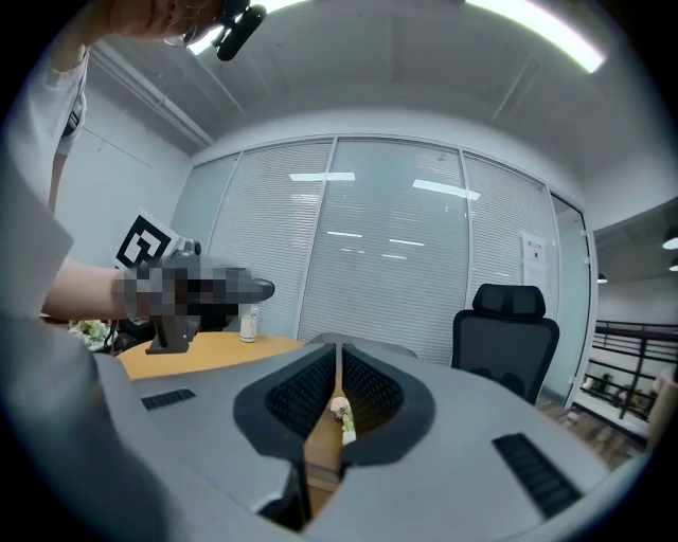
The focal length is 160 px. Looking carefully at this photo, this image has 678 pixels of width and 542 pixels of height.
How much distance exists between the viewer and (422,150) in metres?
1.05

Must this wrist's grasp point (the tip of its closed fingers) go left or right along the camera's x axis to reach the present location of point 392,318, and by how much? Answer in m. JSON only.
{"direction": "right", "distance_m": 0.328}

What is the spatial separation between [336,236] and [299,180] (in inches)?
23.94

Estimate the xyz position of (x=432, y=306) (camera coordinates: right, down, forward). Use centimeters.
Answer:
(57.5, 24.6, 90.6)

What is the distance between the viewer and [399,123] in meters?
1.11

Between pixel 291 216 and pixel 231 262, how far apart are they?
0.66 m

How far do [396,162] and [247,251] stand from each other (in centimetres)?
138.8

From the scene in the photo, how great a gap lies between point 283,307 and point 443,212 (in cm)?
130.9

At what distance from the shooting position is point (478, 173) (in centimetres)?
94.2

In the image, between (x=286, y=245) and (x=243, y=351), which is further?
(x=286, y=245)

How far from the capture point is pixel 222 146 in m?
1.50

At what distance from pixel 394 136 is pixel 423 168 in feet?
1.29

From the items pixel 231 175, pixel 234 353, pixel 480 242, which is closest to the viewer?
pixel 234 353

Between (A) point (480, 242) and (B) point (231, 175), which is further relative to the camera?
(B) point (231, 175)

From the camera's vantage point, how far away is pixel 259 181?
1.28 m

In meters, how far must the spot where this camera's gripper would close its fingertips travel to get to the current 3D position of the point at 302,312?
1.01

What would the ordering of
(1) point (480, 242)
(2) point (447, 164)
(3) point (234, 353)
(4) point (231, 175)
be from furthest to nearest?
(4) point (231, 175) → (2) point (447, 164) → (1) point (480, 242) → (3) point (234, 353)

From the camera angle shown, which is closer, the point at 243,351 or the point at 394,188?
the point at 243,351

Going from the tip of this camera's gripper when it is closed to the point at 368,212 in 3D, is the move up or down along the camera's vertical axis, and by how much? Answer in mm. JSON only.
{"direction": "up", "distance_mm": 434}

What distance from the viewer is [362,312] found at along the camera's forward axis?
3.223ft

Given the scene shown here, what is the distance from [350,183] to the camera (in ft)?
3.66

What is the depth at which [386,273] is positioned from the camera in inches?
38.89

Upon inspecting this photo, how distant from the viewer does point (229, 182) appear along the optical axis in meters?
1.36

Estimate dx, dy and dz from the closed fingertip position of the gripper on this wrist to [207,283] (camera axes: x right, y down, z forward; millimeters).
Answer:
(-139, -36, 37)

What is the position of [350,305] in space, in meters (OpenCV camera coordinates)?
(0.058, 0.244, 1.002)

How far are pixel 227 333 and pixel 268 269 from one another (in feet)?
1.80

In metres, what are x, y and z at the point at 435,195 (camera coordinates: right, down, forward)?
(0.679, -0.517, 0.989)
